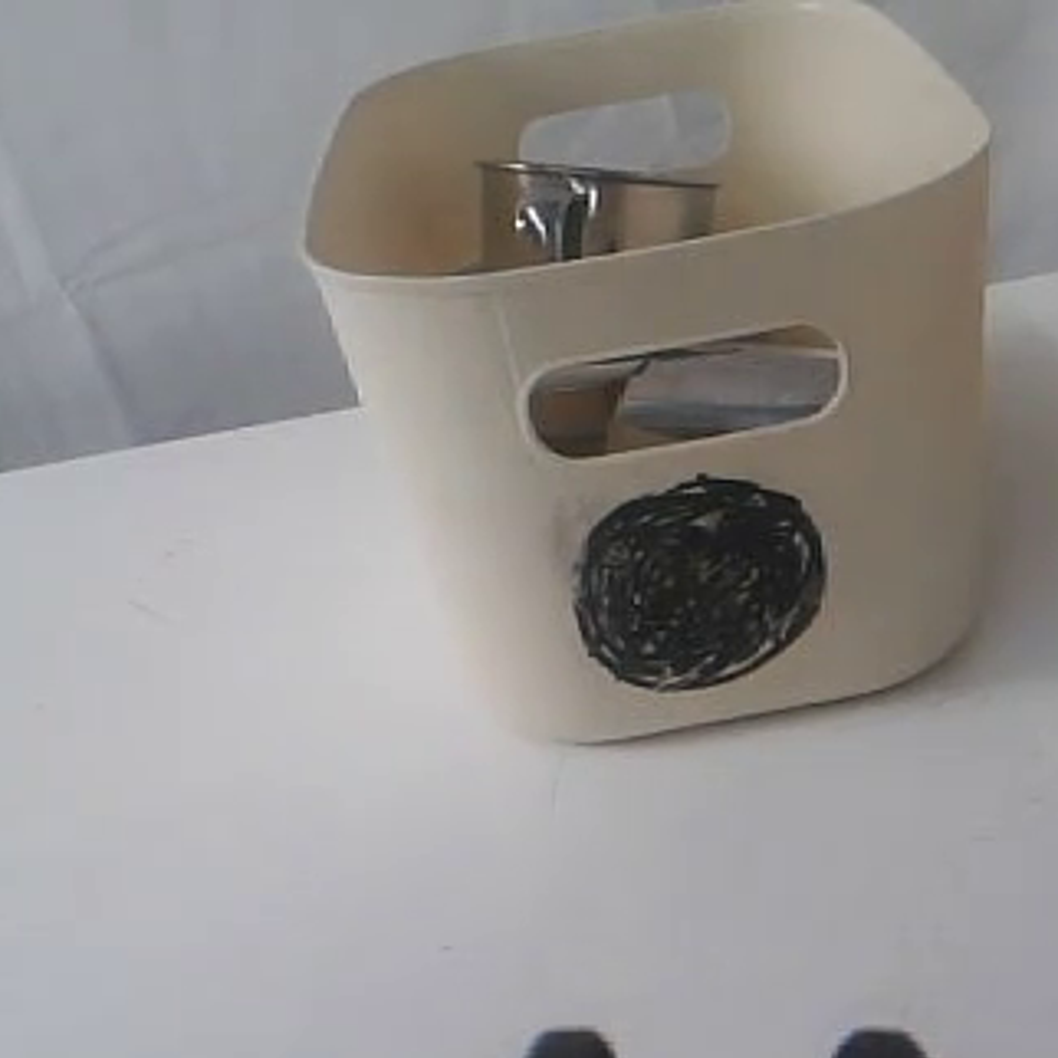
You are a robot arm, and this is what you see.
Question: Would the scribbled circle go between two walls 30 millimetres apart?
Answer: No

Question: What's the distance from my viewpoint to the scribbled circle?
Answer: 431 millimetres

